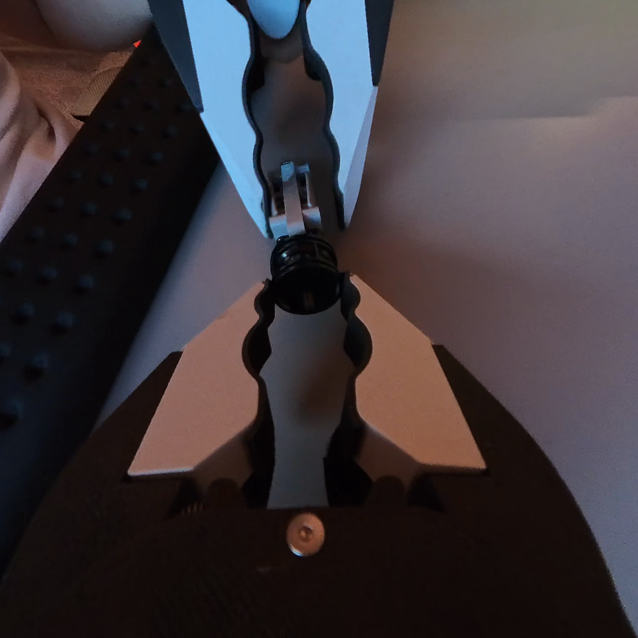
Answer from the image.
Not the pixel distance, the real one: how far is pixel (334, 161) from pixel (352, 418)? Tell me briefly.
Answer: Roughly 133 millimetres.
Is pixel (334, 161) located more distant from the camera compared to pixel (599, 498)? Write 1 for yes and 0 for no.
Answer: 1
What's the depth of pixel (518, 295) in this frame? Tell me briefly.
Answer: That's 156 millimetres.
does pixel (320, 407) exceed 60 millimetres in distance from the camera
Write 1 for yes and 0 for no.
Answer: 1
How far is pixel (267, 93) from me, looking through this camera? Tell me briefly.
Answer: The depth is 229 millimetres.
Looking at this photo, what's the depth of pixel (66, 420)? Tell me briefly.
Answer: Roughly 143 millimetres from the viewpoint.
For this image, determine the depth of pixel (352, 418). Tell me briefly.
Answer: I'd estimate 74 millimetres.
